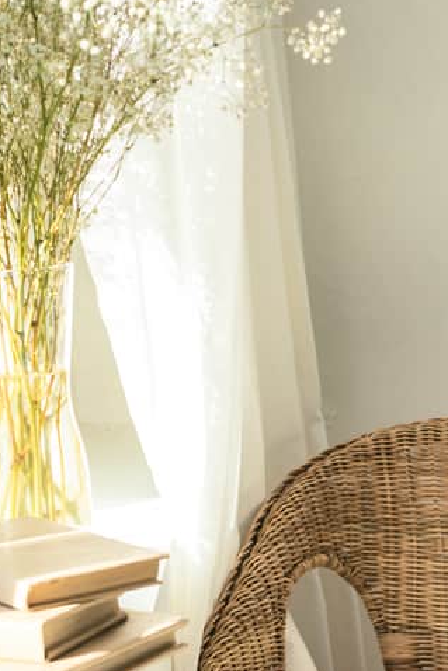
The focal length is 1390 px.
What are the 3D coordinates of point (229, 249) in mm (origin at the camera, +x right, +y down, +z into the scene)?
(7, -110, 1772)

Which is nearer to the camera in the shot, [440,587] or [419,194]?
[440,587]

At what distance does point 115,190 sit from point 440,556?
0.76 m

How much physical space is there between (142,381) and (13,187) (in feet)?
1.27

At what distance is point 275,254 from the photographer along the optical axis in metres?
2.17

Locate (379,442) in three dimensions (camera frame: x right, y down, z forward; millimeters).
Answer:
(233, 160, 2056)

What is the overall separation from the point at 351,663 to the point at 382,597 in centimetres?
36

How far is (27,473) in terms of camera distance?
1.49m

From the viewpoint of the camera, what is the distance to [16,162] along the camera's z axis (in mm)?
1434

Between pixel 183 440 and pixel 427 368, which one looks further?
pixel 427 368

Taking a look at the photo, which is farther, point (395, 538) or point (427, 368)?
point (427, 368)

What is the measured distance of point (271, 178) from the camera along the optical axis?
2149 mm

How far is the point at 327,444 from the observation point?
246 centimetres

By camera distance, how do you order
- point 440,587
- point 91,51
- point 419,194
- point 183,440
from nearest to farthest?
point 91,51
point 183,440
point 440,587
point 419,194

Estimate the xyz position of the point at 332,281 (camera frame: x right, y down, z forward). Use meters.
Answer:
(0.20, -0.10, 2.51)

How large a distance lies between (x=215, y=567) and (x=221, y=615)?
0.09 meters

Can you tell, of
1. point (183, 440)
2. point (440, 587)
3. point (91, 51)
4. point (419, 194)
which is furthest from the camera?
point (419, 194)

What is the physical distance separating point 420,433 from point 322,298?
0.50 m

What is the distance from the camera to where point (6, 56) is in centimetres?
138

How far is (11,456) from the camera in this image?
1.49m

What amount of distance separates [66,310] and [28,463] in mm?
168

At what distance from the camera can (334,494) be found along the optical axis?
6.62 feet

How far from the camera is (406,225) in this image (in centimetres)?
248
